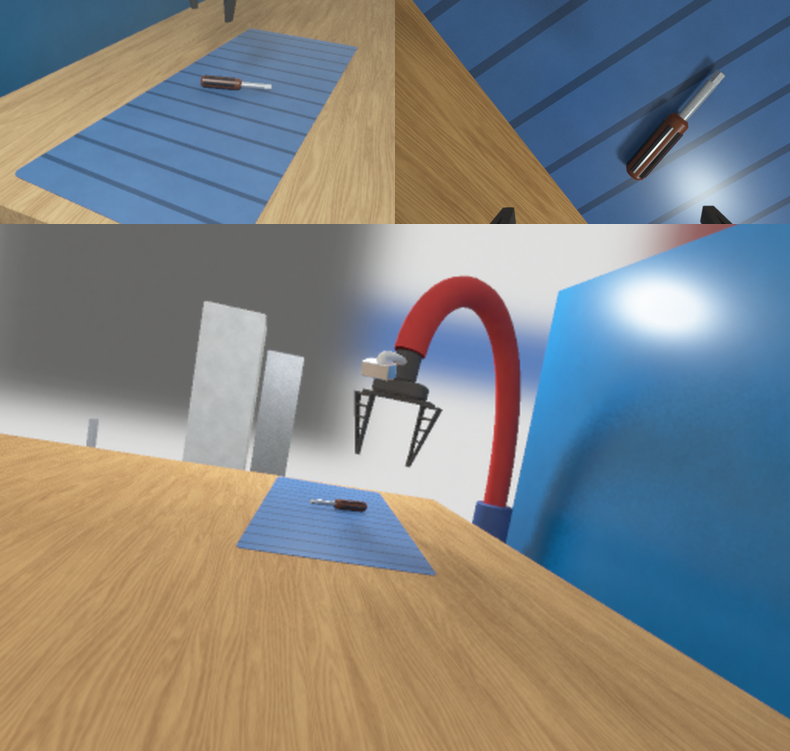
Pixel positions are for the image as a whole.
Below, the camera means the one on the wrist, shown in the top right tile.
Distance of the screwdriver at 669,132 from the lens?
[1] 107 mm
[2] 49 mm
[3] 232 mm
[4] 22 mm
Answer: [3]
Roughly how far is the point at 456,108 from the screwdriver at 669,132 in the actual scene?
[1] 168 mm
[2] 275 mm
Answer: [1]
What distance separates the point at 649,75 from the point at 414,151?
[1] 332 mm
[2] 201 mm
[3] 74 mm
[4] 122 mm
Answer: [2]
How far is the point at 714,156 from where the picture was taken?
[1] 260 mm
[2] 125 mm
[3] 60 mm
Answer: [1]
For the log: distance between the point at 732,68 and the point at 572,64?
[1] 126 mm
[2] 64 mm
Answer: [1]
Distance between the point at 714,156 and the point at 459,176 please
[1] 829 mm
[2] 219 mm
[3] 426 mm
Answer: [2]
